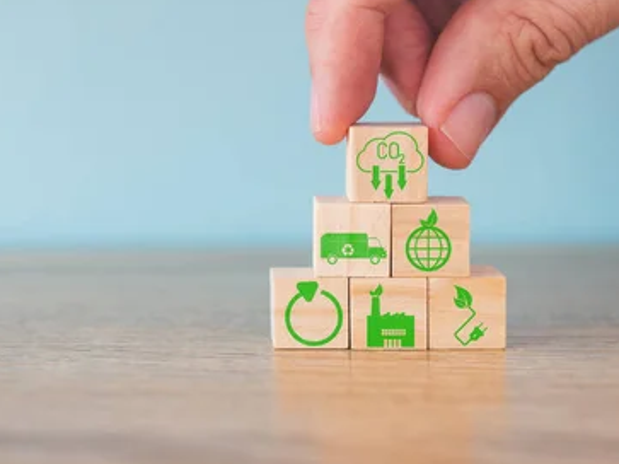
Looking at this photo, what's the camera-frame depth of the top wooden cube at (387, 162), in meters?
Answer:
0.351 meters
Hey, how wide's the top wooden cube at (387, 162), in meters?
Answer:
0.015 meters
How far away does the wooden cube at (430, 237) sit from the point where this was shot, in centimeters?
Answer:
35.0 centimeters
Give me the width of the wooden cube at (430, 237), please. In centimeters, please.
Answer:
1.7 centimeters
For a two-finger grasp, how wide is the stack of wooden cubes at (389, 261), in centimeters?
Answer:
4.4 centimeters
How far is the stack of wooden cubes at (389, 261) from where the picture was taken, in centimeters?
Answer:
34.9 centimeters
